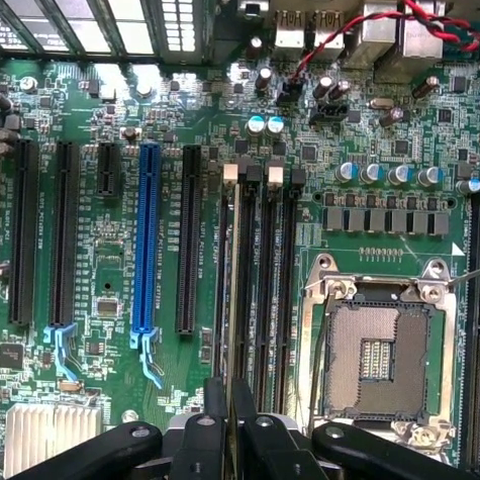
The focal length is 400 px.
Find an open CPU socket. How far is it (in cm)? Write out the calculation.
Pixel: (378, 358)
Opposite edges: (300, 350), (453, 357)
Span in the image = √((453 − 300)² + (357 − 350)²) = 153 px
Real span ≈ 7.6 cm
Distance from the camera = focal length × real span ÷ span in the image = 400 × 7.6 ÷ 153 = 19.9 cm
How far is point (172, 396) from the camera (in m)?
0.20
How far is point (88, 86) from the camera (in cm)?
19.9
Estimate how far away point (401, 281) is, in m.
0.19
